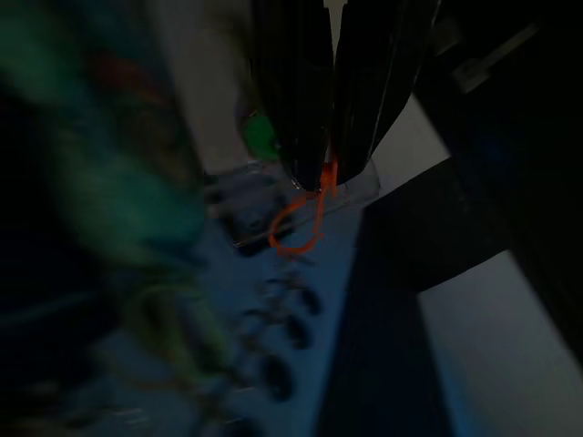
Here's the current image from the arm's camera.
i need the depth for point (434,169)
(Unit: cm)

86.0 centimeters.

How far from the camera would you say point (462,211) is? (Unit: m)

0.871 meters.

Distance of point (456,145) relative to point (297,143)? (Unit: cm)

85.9 centimeters.

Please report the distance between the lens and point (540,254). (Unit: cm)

85.3 centimeters.

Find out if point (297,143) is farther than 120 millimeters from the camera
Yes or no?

No.

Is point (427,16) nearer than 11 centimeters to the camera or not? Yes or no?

Yes.

